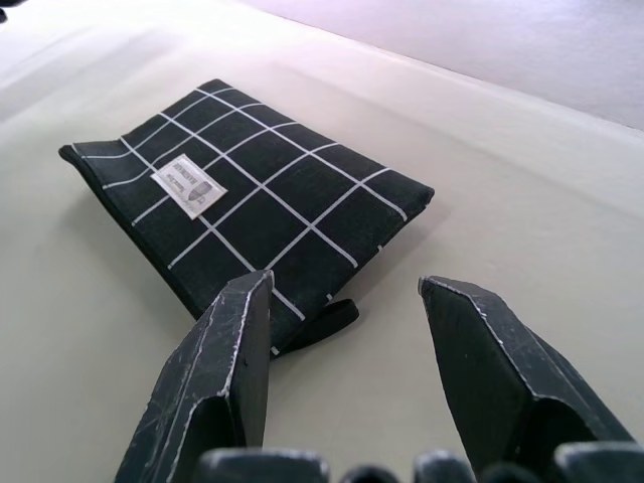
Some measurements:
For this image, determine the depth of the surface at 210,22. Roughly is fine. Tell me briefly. About 389mm from the camera.
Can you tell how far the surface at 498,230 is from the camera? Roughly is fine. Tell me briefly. 188mm from the camera.
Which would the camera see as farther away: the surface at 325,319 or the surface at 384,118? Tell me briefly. The surface at 384,118 is more distant.
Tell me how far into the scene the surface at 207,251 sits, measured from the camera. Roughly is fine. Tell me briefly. The depth is 201mm.
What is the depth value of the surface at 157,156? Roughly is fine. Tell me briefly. Roughly 259mm.
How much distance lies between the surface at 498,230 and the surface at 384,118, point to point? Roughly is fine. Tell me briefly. 107mm or so.
